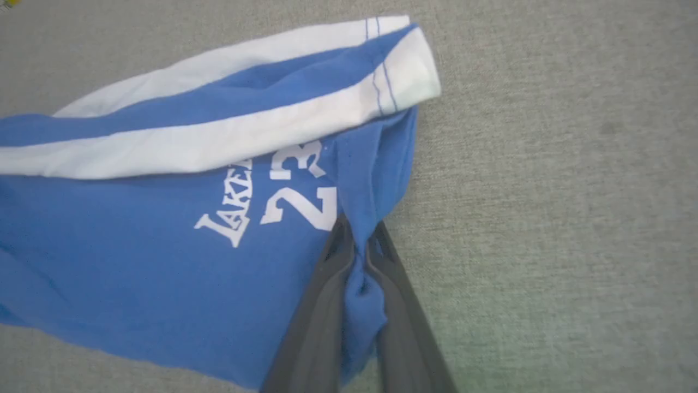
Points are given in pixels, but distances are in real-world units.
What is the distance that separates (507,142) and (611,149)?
0.04m

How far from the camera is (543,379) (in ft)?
0.29

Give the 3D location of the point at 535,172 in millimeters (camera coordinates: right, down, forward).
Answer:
(71, -9, 100)

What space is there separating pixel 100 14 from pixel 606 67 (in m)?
0.31

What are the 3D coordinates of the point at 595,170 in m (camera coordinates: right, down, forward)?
(0.091, -0.009, 0.096)

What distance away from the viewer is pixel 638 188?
0.296 feet

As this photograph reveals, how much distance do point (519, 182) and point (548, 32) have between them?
0.07 meters

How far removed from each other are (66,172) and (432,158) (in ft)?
0.65

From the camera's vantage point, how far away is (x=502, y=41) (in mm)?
113

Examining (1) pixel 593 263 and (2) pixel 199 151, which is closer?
(1) pixel 593 263

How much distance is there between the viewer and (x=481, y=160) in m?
0.11

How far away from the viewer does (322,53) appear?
131mm

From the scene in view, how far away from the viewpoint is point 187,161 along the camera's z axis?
5.25 inches

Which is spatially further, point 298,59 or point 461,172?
point 298,59

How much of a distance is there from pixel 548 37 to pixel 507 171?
0.06m

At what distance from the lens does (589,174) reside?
0.10 meters

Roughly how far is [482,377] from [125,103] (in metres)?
0.22

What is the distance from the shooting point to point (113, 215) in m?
0.14

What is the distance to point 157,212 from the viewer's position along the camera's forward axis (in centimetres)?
13.4

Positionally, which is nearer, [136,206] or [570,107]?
[570,107]

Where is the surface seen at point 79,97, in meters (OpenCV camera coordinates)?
(-0.174, -0.063, 0.165)
